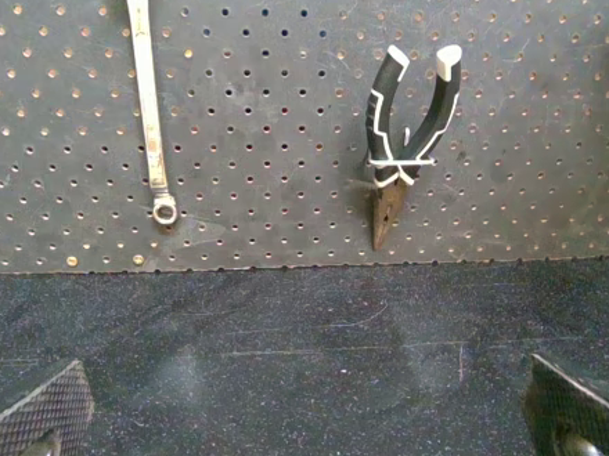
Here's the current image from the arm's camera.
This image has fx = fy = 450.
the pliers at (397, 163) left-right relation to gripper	right
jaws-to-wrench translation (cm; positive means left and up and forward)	(11.7, 7.0, 23.5)
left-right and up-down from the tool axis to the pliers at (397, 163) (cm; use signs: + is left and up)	(-5.6, -2.8)
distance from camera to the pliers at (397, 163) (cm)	30.6
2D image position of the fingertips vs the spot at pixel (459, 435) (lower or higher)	higher
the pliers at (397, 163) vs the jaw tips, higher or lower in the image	higher
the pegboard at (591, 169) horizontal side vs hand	right
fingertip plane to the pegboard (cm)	28.7
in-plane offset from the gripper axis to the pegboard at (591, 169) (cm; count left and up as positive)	(-22.3, -5.1)
